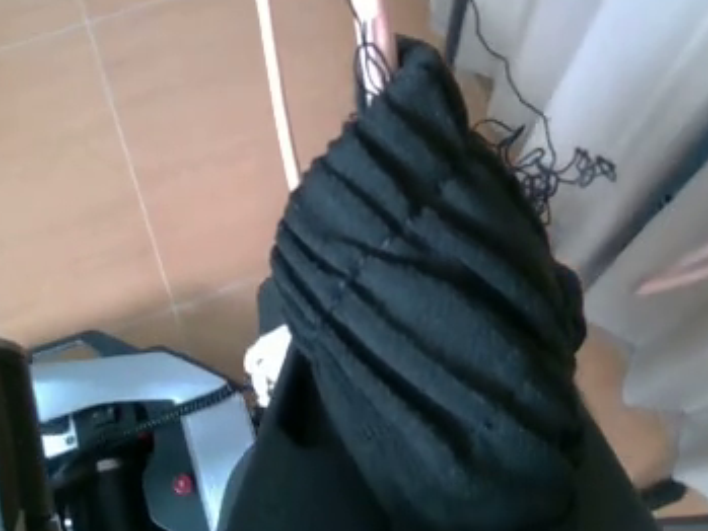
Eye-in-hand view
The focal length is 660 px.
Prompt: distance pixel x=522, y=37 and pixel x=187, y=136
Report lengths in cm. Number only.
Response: 76.5

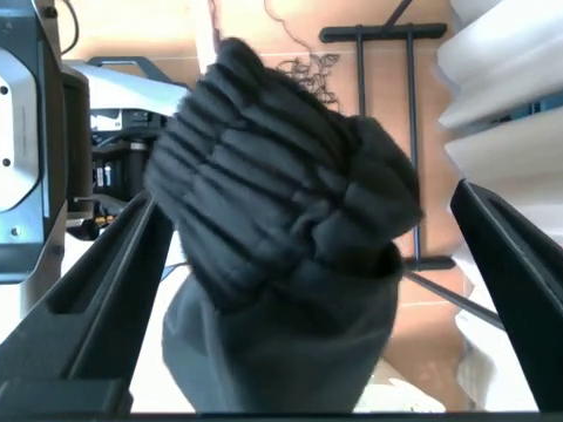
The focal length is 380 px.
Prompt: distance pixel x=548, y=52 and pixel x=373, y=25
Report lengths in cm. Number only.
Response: 59.2

